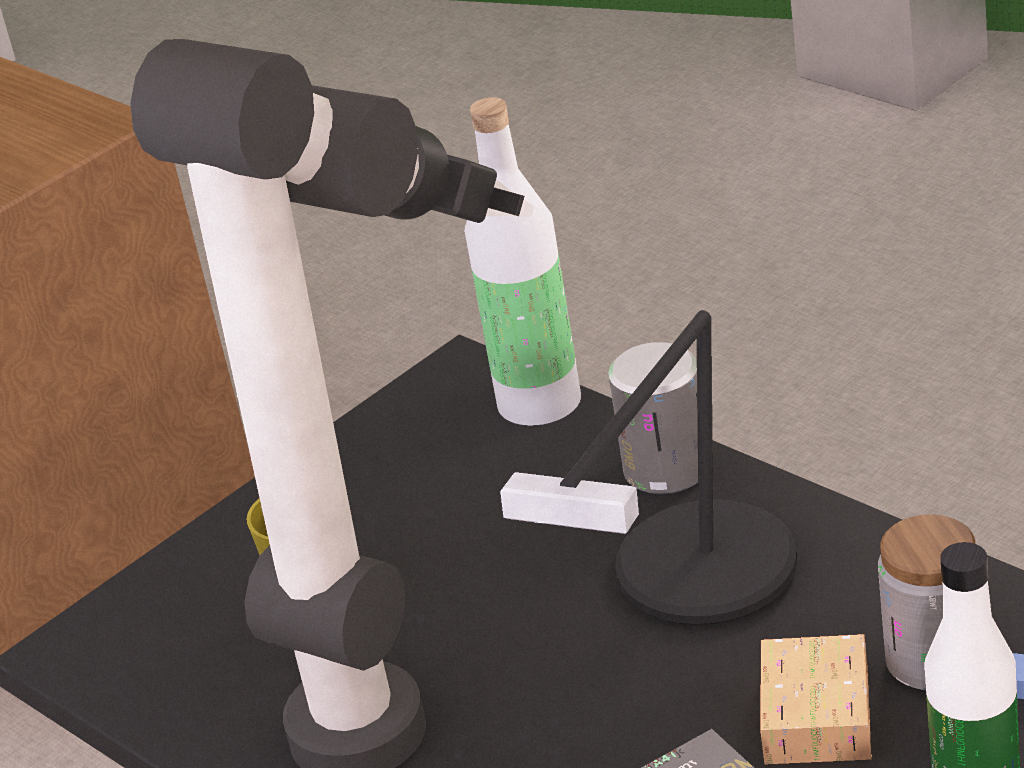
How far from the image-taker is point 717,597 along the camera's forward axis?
193.1 centimetres

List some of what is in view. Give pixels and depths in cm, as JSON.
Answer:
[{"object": "can", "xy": [660, 422], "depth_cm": 203.0}]

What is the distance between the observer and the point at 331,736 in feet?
6.038

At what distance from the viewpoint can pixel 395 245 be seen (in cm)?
404.3

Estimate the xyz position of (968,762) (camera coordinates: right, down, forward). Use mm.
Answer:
(307, 255, 1663)

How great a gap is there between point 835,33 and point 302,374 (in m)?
2.665

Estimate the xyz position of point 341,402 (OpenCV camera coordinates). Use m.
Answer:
(-0.255, 0.028, 3.694)

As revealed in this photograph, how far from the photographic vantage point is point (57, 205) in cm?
309.9

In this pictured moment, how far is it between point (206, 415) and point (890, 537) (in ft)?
5.718

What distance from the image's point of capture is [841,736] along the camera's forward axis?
1.775 m

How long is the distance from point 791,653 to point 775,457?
5.240 feet

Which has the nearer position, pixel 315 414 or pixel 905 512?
pixel 315 414

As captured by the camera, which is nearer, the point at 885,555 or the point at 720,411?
the point at 885,555

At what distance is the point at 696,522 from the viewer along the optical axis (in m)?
2.012

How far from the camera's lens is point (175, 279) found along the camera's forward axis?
3281 mm

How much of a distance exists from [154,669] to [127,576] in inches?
5.15

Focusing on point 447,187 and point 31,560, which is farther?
point 31,560

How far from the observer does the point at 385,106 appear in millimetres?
1644
